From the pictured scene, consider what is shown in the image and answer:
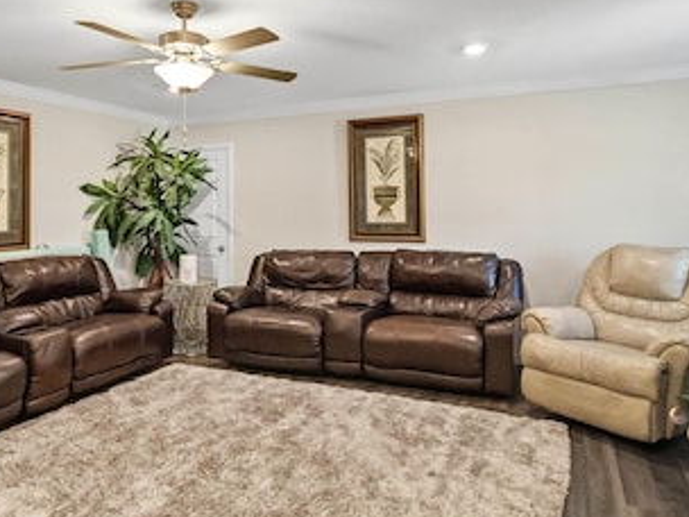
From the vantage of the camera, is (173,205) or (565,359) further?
(173,205)

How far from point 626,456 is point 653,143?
99.7 inches

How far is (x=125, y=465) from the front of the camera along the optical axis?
9.09 ft

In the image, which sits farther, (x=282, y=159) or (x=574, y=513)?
(x=282, y=159)

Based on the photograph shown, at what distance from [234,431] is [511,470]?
5.25 feet

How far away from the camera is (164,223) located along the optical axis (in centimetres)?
496

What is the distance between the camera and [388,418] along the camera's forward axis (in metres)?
3.40

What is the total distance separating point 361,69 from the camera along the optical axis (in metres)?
3.88

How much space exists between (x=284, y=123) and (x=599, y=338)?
363 centimetres

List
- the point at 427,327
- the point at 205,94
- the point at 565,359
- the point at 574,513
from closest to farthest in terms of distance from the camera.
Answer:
the point at 574,513 < the point at 565,359 < the point at 427,327 < the point at 205,94

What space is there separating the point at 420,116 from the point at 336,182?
43.5 inches

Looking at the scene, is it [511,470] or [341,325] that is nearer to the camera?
[511,470]

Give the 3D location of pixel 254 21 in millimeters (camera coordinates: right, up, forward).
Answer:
(-540, 1428, 2799)

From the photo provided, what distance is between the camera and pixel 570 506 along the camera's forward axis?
2480 mm

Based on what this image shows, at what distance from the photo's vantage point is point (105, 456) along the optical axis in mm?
2864

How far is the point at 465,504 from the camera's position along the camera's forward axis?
96.3 inches

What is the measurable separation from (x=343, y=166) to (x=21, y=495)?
3.73 metres

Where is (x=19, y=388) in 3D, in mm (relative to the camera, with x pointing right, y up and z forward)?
(-2080, -795, 3244)

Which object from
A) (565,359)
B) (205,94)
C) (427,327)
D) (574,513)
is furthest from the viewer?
(205,94)

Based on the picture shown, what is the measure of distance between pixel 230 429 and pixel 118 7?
2.56 meters

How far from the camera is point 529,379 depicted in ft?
11.4

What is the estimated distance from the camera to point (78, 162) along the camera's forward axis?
4925 mm

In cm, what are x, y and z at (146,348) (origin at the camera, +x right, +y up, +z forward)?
(-167, -70, 424)
